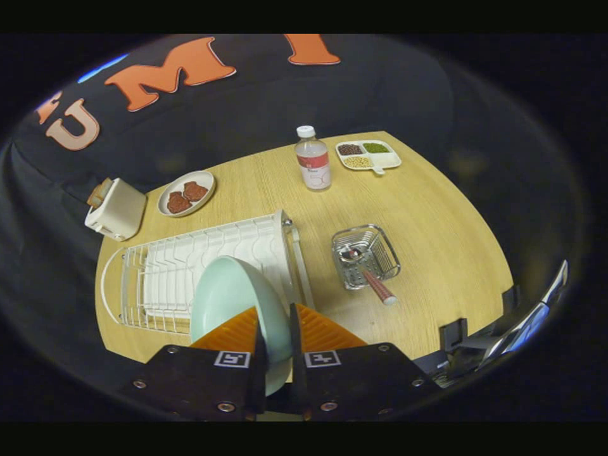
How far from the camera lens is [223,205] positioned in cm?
48.2

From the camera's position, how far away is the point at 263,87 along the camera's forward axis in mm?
419

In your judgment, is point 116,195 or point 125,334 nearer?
point 125,334

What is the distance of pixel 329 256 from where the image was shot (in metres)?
0.383

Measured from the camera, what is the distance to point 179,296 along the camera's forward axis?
1.245 ft

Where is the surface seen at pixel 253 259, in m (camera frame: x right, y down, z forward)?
(-0.098, 0.071, 0.394)

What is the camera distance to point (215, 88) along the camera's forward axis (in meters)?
0.382

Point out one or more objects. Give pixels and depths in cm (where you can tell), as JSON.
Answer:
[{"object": "small metal basket", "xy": [365, 256], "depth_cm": 35.7}, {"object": "divided white tray", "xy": [368, 155], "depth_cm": 48.8}, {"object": "white toaster", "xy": [116, 209], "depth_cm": 40.0}, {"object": "white wire dish rack", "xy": [191, 266]}, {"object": "table", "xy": [432, 221], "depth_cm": 38.5}, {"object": "small oval dish", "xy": [186, 194], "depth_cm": 50.3}]

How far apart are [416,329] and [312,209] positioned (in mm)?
346

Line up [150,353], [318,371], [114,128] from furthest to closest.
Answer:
[114,128], [150,353], [318,371]

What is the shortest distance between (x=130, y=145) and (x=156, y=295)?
1.732ft

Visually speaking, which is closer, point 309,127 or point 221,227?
point 309,127

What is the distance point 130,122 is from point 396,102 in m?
0.814

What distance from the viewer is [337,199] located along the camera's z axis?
44.6 centimetres

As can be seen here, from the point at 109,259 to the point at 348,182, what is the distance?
0.781 m

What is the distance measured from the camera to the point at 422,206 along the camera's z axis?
16.04 inches

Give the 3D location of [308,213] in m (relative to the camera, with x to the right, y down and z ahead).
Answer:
(0.011, -0.036, 0.437)

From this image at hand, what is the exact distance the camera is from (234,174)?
0.538 m
